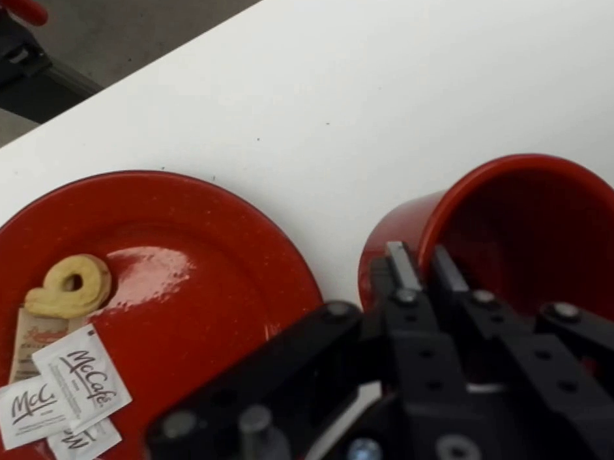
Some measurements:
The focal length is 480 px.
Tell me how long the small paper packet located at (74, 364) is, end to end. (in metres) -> 0.063m
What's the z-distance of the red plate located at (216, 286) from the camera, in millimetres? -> 339mm
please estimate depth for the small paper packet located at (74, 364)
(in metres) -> 0.334m
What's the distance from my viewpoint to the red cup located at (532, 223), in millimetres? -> 208mm
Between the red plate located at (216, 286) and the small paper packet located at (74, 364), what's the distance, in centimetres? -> 11.2cm
